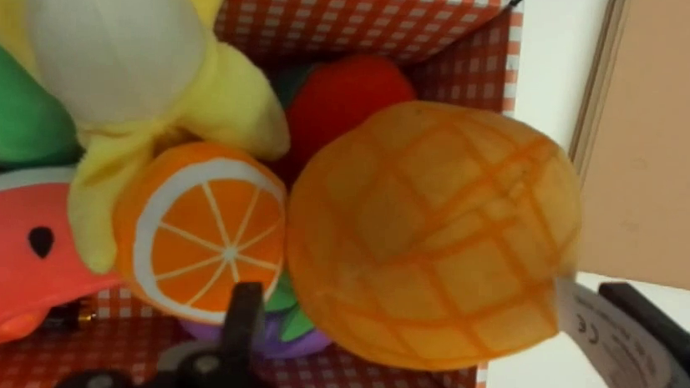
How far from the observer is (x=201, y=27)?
0.187m

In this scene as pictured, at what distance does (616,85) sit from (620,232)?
0.084m

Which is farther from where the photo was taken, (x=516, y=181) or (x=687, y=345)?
(x=516, y=181)

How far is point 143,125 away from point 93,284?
6.5 cm

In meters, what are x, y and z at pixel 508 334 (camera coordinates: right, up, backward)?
(0.043, -0.037, -0.162)

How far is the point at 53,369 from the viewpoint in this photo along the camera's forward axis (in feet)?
0.847

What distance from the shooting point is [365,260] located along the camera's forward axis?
0.161 m

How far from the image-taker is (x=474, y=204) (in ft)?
0.512

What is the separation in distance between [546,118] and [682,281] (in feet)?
0.436

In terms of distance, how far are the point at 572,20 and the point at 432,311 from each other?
251 mm

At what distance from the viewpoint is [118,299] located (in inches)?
12.04

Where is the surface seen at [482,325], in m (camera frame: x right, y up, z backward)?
(0.035, -0.034, -0.160)

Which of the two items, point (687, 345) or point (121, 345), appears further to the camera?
point (121, 345)

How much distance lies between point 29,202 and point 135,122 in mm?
52

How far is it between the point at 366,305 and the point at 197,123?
7.9cm

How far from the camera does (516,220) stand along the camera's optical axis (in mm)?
157

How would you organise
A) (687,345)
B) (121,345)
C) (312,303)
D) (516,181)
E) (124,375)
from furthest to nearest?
(121,345) > (312,303) > (516,181) > (687,345) > (124,375)

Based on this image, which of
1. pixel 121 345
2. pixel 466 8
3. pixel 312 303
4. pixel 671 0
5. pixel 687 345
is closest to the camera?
pixel 687 345

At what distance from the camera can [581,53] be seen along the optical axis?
1.165 ft

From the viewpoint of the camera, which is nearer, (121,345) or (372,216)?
(372,216)

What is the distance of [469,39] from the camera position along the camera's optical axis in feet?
0.865

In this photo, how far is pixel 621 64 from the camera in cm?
34.8

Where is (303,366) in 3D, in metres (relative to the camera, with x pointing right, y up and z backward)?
(-0.019, -0.081, -0.281)
